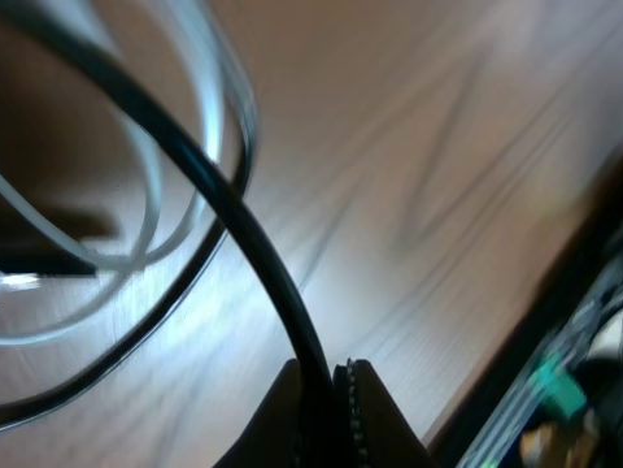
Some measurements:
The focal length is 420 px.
> The surface at (x=283, y=120) or the surface at (x=38, y=43): which one is nearer the camera?
the surface at (x=38, y=43)
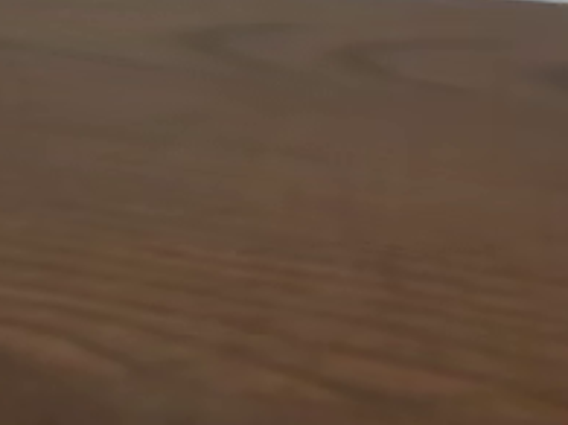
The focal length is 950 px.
> The surface at (x=228, y=123) or the surface at (x=251, y=30): which one is nearer the camera?
the surface at (x=228, y=123)
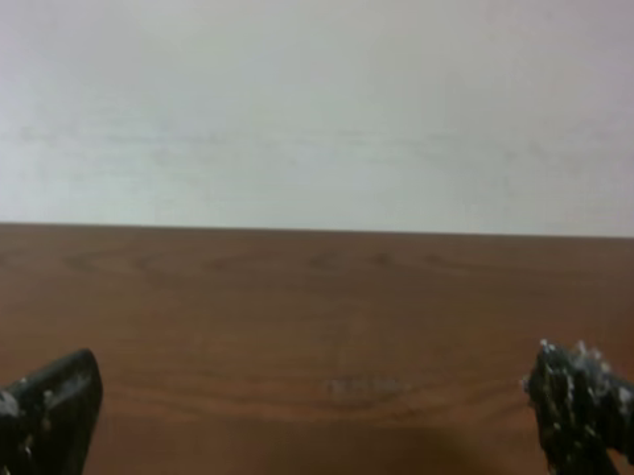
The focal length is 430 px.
> The surface at (x=336, y=346) or the surface at (x=233, y=437): which one is nearer the camera?
the surface at (x=233, y=437)
